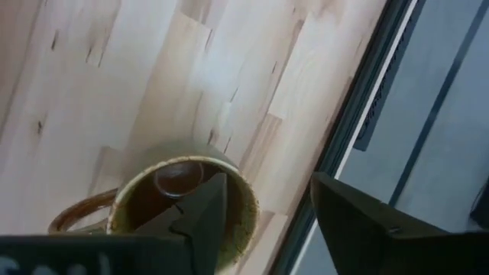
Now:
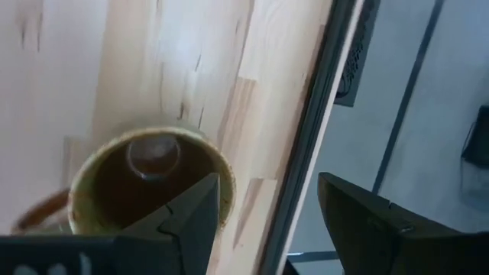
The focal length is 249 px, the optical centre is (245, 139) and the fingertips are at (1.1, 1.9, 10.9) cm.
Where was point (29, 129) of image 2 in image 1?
[73, 134]
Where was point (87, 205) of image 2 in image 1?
[122, 215]
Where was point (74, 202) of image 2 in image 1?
[115, 213]
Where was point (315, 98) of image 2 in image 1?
[336, 143]
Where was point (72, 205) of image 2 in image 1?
[113, 215]
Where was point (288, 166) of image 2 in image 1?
[300, 203]
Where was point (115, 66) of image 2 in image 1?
[160, 88]
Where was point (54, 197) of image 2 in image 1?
[86, 201]
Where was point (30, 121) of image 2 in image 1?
[75, 127]
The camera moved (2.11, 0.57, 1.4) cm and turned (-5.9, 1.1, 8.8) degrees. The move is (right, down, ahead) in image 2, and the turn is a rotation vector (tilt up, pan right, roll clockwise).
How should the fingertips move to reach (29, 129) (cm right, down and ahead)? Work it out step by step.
In image 1: (73, 134)
Lens distortion: small
Without the rotation = (73, 134) rotated by (5.9, -1.1, -8.8) degrees = (65, 135)
Parallax in x = 65 - 29 = 36 px
Pixels from centre = 65 - 245 = -180 px
Depth = (focal length × move right - pixels from centre × move ahead) / parallax = (249 × 2.11 - (-180) × 1.4) / 36 = (525.39 - (-252)) / 36 = 777.39 / 36 = 21.6 cm
Right of the camera ≈ -19.0 cm
Down from the camera ≈ -0.9 cm
Offset = (right, down, depth) - fingertips = (-19.0, -0.9, 21.6) - (1.1, 1.9, 10.9) = (-20.1, -2.8, 10.7) cm
Would closing now pinch that exact spot? no
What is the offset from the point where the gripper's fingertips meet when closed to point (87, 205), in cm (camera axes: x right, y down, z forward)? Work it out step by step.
In image 1: (122, 215)
Lens distortion: small
Without the rotation = (122, 215) rotated by (5.9, -1.1, -8.8) degrees = (131, 206)
Parallax in x = 131 - 87 = 44 px
Pixels from centre = 131 - 245 = -114 px
Depth = (focal length × move right - pixels from centre × move ahead) / parallax = (249 × 2.11 - (-114) × 1.4) / 44 = (525.39 - (-159.6)) / 44 = 684.99 / 44 = 15.6 cm
Right of the camera = (x - centre x) × depth / focal length = (87 - 245) × 15.6 / 249 = -9.9 cm
Down from the camera = (y - centre y) × depth / focal length = (205 - 139) × 15.6 / 249 = 4.1 cm
Offset = (right, down, depth) - fingertips = (-9.9, 4.1, 15.6) - (1.1, 1.9, 10.9) = (-11.0, 2.2, 4.7) cm
Would closing now pinch that exact spot? no
